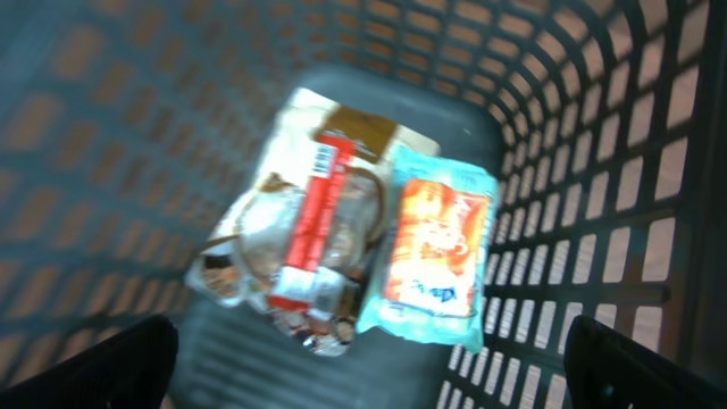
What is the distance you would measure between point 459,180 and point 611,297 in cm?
11.2

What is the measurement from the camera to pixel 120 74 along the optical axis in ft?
0.60

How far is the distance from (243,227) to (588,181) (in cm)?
27.0

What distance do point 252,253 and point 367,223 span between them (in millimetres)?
105

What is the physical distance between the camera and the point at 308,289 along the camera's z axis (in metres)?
0.30

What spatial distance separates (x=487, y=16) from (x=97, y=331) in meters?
0.34

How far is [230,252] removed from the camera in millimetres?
324

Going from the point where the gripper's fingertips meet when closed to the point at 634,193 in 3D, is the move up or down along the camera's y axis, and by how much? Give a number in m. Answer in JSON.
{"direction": "up", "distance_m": 0.039}

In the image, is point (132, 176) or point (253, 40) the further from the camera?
point (253, 40)

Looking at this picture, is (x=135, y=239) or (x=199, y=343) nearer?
(x=135, y=239)

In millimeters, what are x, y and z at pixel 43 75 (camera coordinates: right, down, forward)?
(-132, -53, 150)

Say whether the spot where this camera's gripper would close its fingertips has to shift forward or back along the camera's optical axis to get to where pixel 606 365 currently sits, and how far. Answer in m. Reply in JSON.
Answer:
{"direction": "back", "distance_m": 0.023}

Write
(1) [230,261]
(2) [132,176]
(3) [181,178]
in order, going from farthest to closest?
(1) [230,261] > (3) [181,178] > (2) [132,176]

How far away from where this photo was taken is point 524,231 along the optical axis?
27.3 centimetres

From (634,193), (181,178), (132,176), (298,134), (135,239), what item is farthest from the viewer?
(298,134)

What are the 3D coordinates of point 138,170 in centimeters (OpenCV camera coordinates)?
(-13.4, -2.0, 21.6)

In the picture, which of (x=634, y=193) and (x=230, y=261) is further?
(x=230, y=261)

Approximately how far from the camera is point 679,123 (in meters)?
0.16

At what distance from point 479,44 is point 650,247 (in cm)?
21.0

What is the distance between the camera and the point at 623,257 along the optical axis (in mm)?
169

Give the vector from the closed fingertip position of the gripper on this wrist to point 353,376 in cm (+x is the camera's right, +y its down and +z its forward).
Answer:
(-0.8, 11.7, 22.9)

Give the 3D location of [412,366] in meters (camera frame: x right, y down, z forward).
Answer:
(0.043, 0.142, 0.326)

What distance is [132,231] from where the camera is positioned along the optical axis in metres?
0.23

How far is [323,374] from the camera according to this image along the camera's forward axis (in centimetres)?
32.4

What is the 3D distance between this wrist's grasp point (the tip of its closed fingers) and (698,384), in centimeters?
6.6

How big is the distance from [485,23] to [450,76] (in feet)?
0.23

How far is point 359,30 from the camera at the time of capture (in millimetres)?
325
